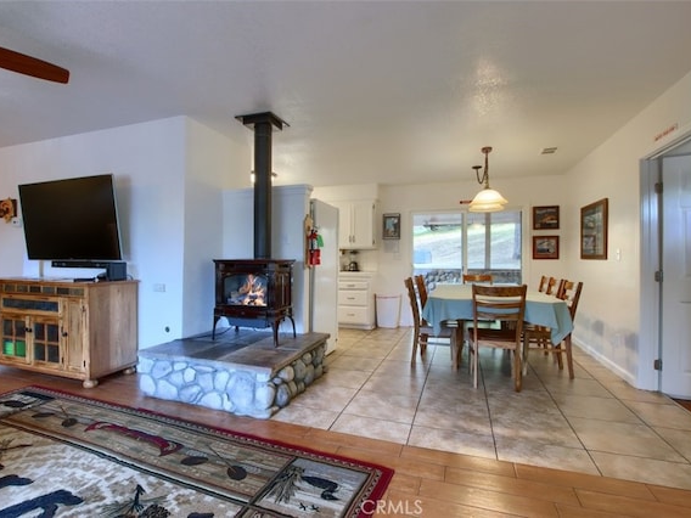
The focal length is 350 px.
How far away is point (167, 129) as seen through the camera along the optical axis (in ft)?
11.5

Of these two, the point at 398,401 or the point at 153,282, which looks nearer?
the point at 398,401

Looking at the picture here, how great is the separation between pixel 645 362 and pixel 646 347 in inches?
5.6

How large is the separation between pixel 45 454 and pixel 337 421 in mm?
1799

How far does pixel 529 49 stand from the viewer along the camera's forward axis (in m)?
2.34

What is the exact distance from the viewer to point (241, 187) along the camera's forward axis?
14.1 feet

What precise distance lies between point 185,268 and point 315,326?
1517 millimetres

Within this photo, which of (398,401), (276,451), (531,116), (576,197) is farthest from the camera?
(576,197)

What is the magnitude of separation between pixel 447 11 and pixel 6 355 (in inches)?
193

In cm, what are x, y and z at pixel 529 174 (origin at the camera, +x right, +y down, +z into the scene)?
(295, -136, 568)

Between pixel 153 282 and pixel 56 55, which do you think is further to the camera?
pixel 153 282

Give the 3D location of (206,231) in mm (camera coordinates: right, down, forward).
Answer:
(-1520, -298, 3714)

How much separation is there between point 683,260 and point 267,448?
374 centimetres

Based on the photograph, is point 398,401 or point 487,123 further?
point 487,123

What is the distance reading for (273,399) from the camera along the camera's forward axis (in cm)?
263

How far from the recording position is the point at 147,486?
173 centimetres

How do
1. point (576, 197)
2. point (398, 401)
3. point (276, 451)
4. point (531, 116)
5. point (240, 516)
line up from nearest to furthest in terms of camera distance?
point (240, 516) < point (276, 451) < point (398, 401) < point (531, 116) < point (576, 197)

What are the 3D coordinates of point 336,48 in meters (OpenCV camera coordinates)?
(-0.06, -1.40, 2.30)

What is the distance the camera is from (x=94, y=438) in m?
2.18

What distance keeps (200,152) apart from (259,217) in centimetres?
100

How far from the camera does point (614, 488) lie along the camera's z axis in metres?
1.84

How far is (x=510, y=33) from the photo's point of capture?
218cm

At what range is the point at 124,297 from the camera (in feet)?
11.3
